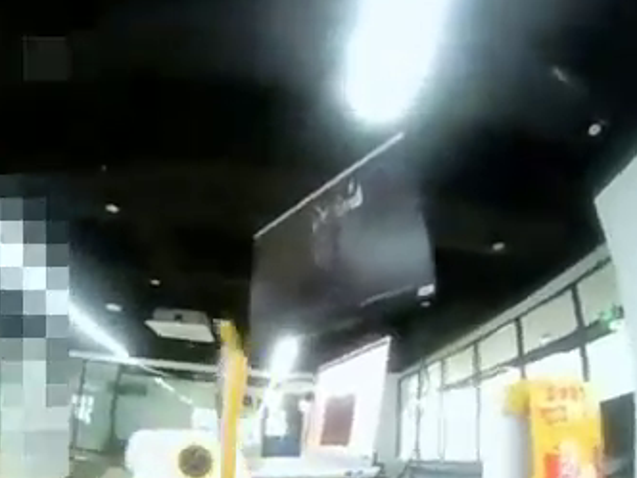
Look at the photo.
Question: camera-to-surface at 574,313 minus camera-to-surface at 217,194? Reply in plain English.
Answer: 44cm farther.

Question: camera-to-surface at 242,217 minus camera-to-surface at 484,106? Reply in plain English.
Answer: 72cm farther.

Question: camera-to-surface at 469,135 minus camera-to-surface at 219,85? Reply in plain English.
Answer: 35cm farther.

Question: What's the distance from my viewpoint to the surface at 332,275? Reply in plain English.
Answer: Depth: 87cm.

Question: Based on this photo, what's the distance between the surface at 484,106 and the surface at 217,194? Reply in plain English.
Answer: It's about 188cm.

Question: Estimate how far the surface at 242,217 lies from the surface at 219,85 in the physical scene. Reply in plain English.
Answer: Just about 114cm.

